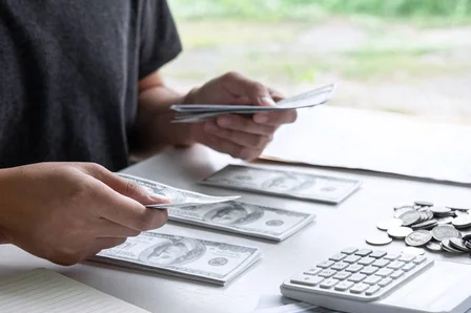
1. Depth reading at the hundred dollar bill near (182, 257)?
a) 56.5 cm
b) 29.5 cm
c) 108.0 cm
d) 15.4 cm
c
2. what is distance between the pile of coin near (456, 230) and the hundred dollar bill near (182, 257)
a) 15.2 cm
b) 24.0 cm
b
3. Please determine how far apart the bundle of banknotes near (227, 212) and the white paper on desk near (386, 144) are.
a) 17.1 cm
b) 11.3 cm
c) 39.4 cm
d) 26.0 cm
d
4. Depth of the bundle of banknotes near (227, 212) from the viewer?
a) 249.0 cm
b) 525.6 cm
c) 55.9 cm
d) 117.9 cm
d
5. what is distance of the white calculator near (394, 285) to the camera
a) 99.0 cm
b) 45.8 cm
a
